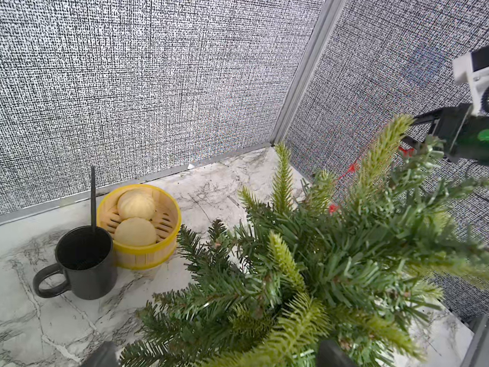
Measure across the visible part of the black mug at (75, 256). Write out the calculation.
True size ≈ 9.9 cm
Endpoints: (74, 293), (77, 228)
Size in pixels = √((77 - 74)² + (293 - 228)²) = 65 px
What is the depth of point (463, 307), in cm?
62.0
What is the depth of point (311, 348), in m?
0.161
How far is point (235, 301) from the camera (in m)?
0.221
